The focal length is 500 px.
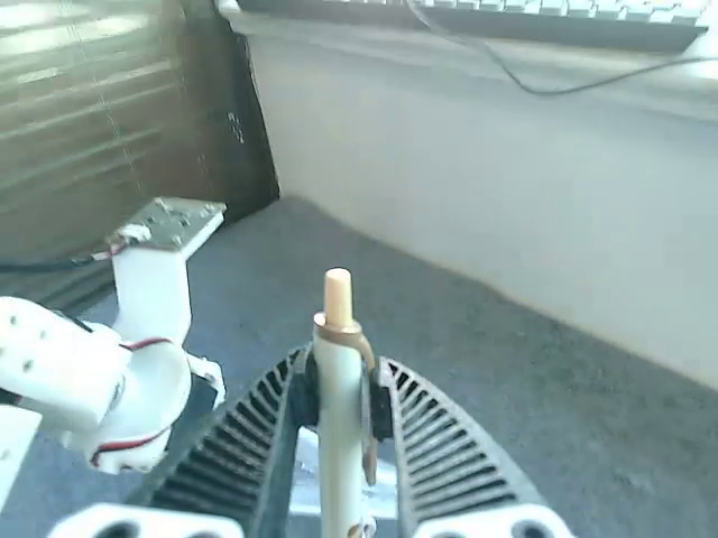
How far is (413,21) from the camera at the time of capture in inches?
16.80

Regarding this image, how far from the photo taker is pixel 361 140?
0.604 metres

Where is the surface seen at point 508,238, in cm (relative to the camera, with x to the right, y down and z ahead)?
(14.3, -3.3, 53.2)

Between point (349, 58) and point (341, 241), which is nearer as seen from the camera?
point (349, 58)

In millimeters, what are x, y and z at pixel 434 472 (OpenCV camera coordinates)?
(11, 36, 89)

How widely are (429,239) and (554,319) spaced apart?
0.173 meters

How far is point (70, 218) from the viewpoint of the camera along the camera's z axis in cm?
61.0

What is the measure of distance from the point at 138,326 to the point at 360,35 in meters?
0.371

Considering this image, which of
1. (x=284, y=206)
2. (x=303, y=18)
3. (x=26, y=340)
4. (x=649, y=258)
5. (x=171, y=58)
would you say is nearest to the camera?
(x=26, y=340)

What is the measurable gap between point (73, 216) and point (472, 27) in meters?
0.504

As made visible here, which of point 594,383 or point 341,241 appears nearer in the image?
point 594,383

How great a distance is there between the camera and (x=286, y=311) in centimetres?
58.8

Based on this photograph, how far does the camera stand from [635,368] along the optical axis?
483 millimetres

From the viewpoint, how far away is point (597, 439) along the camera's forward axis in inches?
16.92

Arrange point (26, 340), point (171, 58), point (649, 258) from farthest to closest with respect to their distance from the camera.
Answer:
point (171, 58) → point (649, 258) → point (26, 340)

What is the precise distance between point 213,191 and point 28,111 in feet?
0.776

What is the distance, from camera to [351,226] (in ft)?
2.329

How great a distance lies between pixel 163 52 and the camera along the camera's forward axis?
598 mm

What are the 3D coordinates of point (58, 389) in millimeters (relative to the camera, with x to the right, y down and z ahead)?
(-101, 39, 163)

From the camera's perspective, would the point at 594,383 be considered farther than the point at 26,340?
Yes

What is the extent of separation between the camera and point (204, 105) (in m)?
0.655

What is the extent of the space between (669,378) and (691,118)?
244mm

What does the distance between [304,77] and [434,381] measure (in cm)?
38.7
